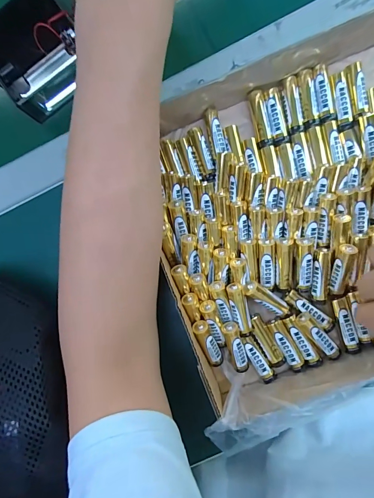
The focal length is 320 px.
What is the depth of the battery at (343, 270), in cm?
26.3
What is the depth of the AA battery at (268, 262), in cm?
27.0
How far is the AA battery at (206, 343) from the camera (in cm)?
27.3
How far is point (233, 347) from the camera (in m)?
0.267
